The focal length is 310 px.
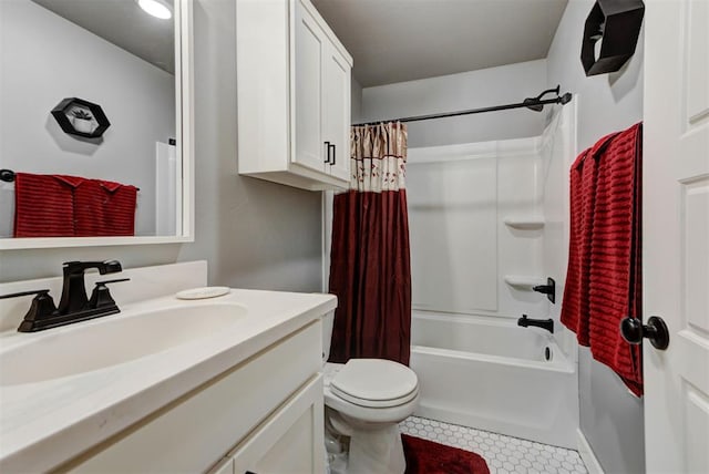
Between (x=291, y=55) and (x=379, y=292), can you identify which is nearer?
(x=291, y=55)

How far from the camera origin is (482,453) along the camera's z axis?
5.07ft

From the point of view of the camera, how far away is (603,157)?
107cm

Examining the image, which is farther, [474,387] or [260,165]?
[474,387]

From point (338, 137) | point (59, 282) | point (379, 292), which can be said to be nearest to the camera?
point (59, 282)

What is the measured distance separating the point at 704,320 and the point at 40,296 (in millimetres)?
1297

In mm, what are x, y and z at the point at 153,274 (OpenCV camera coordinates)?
(-611, 113, 943)

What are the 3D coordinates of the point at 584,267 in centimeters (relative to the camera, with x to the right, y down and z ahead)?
(86, 11, 116)

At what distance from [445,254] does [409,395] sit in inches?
54.1

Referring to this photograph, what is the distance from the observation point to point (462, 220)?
2.44 m

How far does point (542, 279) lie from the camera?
86.2 inches

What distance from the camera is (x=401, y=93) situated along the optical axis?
2621mm

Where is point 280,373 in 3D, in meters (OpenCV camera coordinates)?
(-0.16, 0.30, 0.69)

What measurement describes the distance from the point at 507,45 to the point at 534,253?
143 centimetres

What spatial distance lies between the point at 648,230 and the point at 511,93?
200cm

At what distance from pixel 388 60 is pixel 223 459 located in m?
2.45

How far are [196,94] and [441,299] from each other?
83.2 inches

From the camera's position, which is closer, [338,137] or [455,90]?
[338,137]

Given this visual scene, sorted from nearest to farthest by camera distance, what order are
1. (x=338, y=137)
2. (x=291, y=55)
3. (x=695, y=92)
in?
(x=695, y=92) → (x=291, y=55) → (x=338, y=137)

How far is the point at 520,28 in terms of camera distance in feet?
6.23

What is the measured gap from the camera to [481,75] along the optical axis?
7.89 feet

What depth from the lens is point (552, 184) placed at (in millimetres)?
1914

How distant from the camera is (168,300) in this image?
3.01ft
